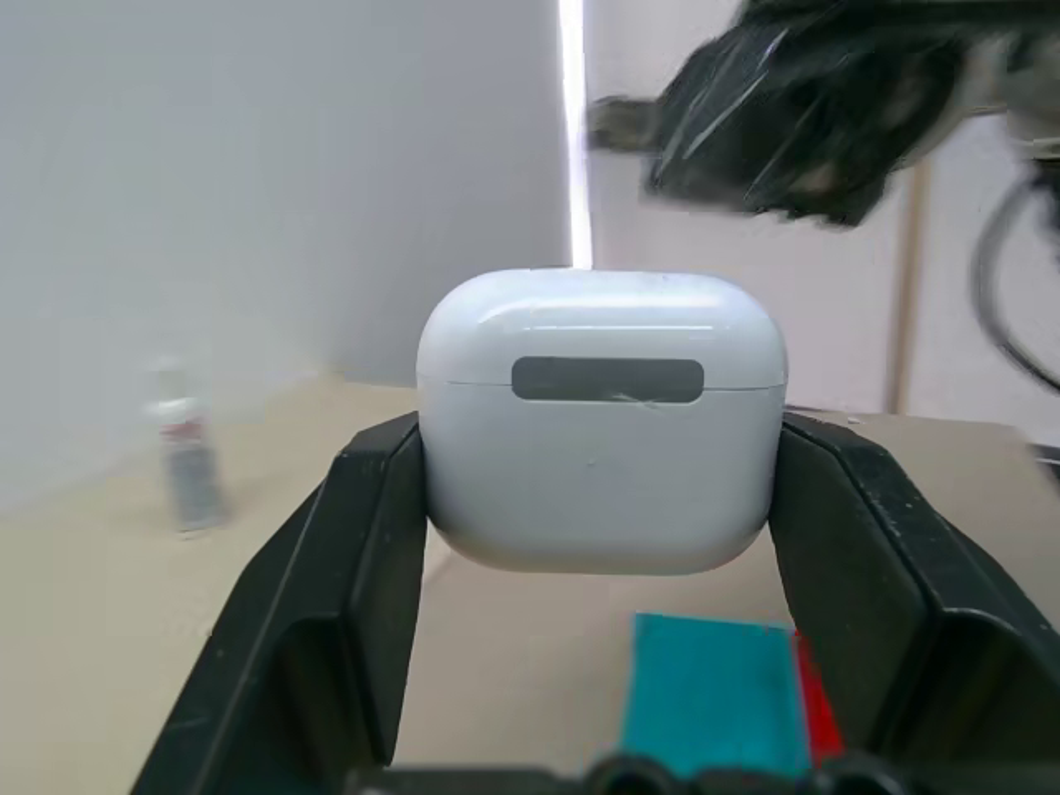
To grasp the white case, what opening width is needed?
4.7 centimetres

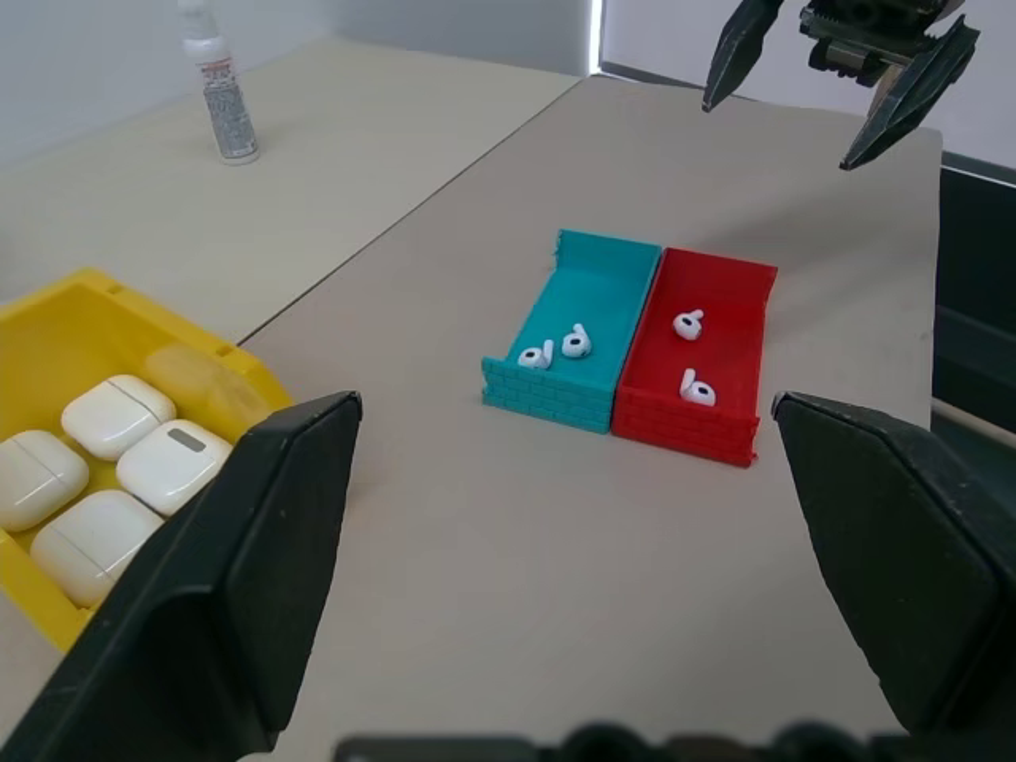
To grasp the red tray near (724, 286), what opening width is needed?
7.1 centimetres

